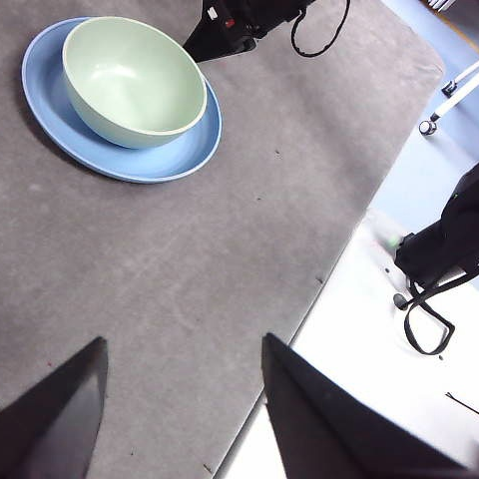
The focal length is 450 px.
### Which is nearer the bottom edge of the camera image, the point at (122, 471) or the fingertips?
the point at (122, 471)

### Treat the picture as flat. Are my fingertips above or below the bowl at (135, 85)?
below

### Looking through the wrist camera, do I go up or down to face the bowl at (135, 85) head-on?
up

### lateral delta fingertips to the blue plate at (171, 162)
0.016 m left

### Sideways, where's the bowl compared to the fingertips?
0.056 m left

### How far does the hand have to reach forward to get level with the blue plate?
0.348 m

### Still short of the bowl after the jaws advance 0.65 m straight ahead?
no

